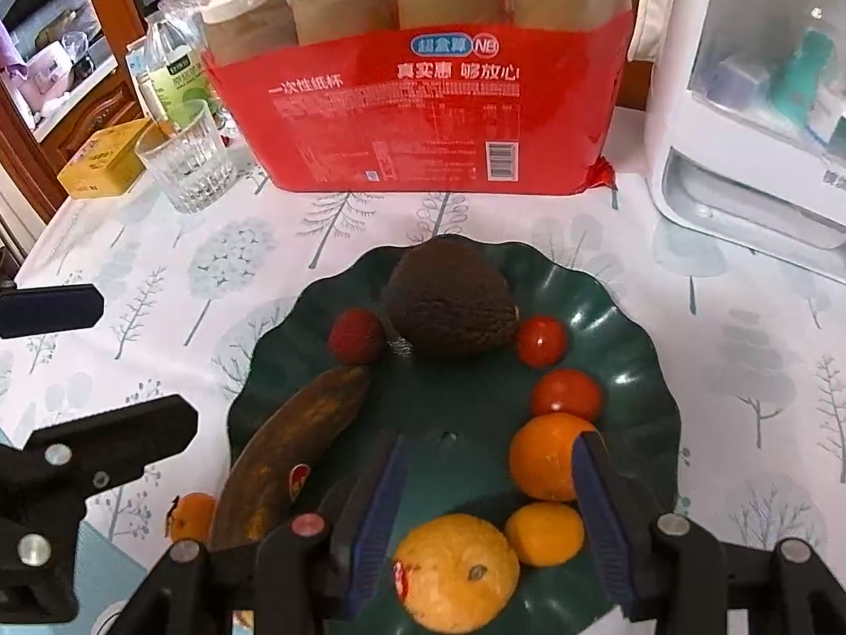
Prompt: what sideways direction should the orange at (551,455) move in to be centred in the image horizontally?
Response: left

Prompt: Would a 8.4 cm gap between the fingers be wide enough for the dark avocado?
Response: Yes.

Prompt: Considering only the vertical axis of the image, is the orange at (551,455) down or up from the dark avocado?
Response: down

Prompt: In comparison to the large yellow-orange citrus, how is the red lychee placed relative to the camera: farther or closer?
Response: farther

